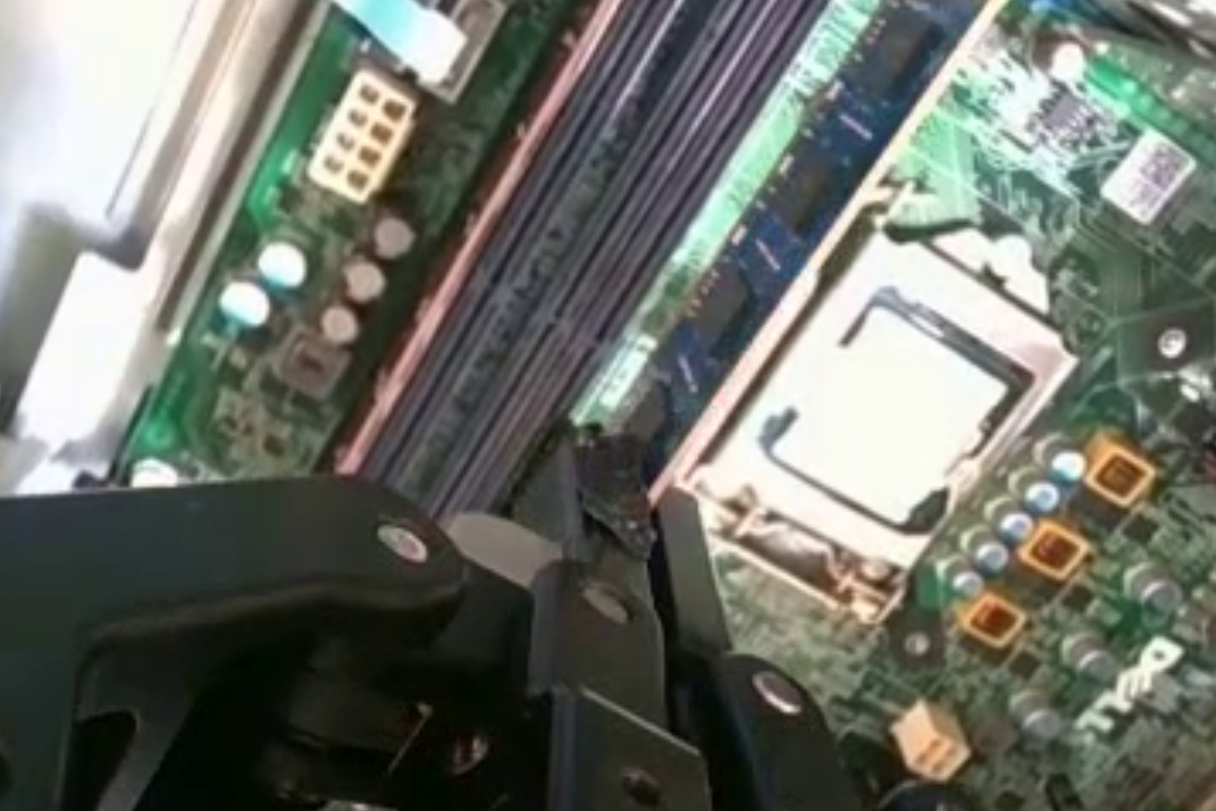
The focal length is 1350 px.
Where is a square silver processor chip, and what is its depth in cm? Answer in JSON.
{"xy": [921, 366], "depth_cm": 24.1}
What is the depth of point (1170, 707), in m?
0.286
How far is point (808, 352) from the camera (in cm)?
24.1
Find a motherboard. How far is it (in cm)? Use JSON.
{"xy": [1074, 195], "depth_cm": 23.1}
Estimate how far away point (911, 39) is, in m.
0.209
